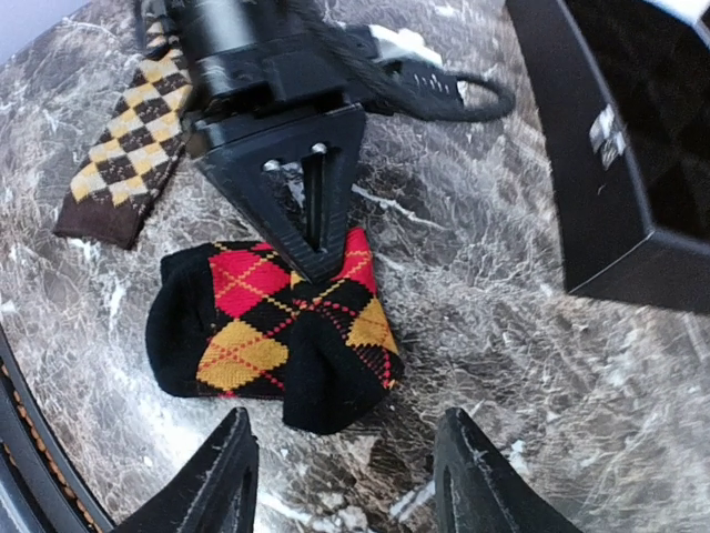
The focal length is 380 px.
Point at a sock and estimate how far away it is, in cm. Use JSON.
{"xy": [344, 366], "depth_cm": 15.3}
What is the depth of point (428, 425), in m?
0.168
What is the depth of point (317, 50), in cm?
11.2
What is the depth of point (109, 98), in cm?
25.7
